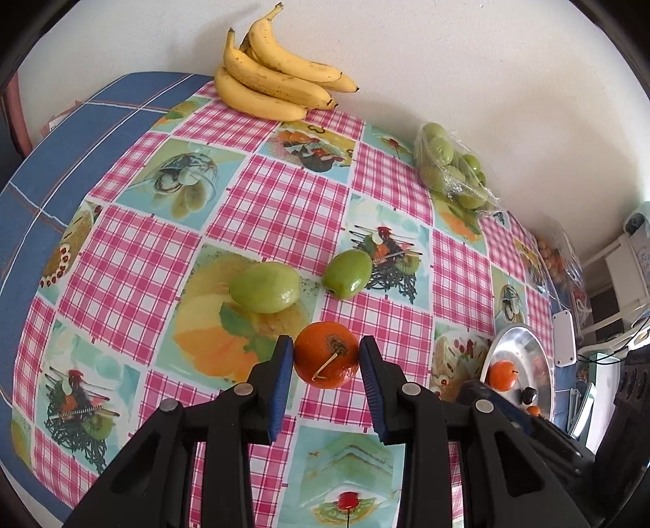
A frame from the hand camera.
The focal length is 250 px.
[request] Suppose the tangerine seen at <502, 375> stays put and the green fruit seen at <267, 286> gets nudged away from it. Seen from the camera, does the green fruit seen at <267, 286> slide left or right?
[reply] left
[request] If the photo were rotated 180 degrees, which side of the tangerine seen at <502, 375> would the green fruit seen at <267, 286> be on, right or left?
[reply] right
[request] Suppose a depth sensor read the orange seen at <321, 340> as exactly as far away as the tangerine seen at <502, 375>, and the reading for the tangerine seen at <502, 375> was accurate. Was the reading for the orange seen at <321, 340> too low or too high?
[reply] too high
[request] Switching sharp focus from the orange seen at <321, 340> to the tangerine seen at <502, 375>, should the focus distance move nearer or farther?
[reply] farther
